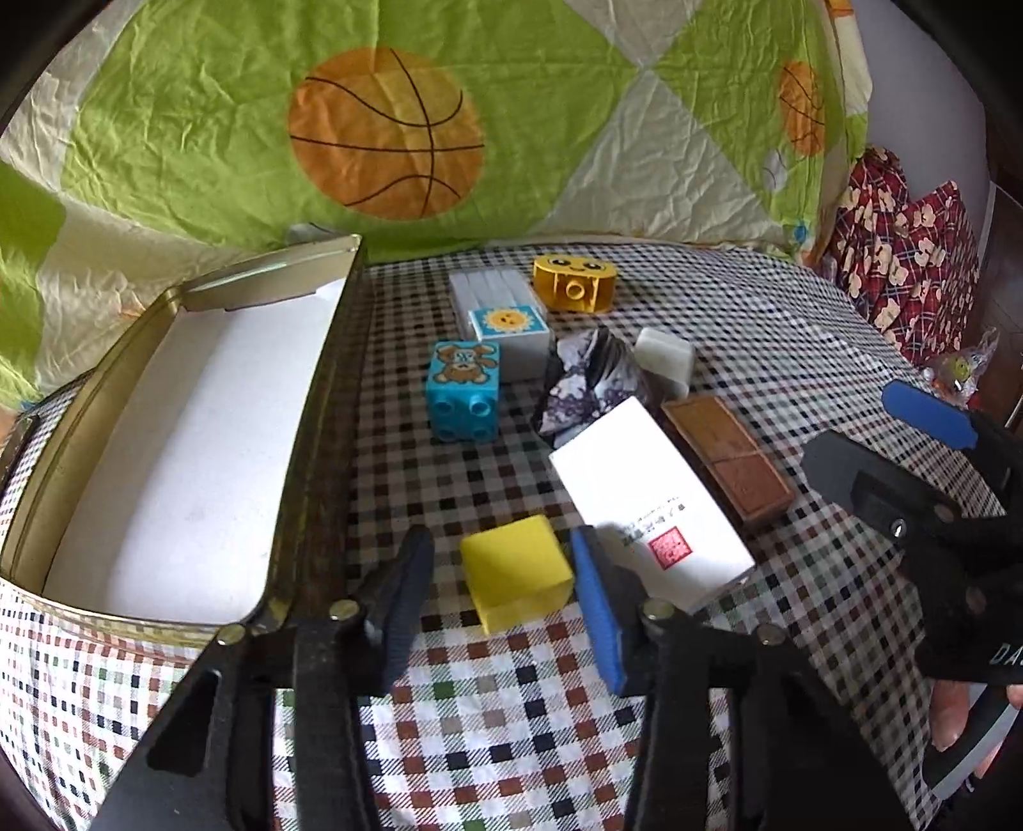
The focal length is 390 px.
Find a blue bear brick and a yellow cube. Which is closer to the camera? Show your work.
Blue bear brick: at (463, 371), depth ≈ 16.9 cm
Yellow cube: at (520, 578), depth ≈ 10.5 cm
Comparison: 10.5 < 16.9
Answer: yellow cube
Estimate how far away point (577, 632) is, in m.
0.120
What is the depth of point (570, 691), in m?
0.105
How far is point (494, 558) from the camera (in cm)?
10.8
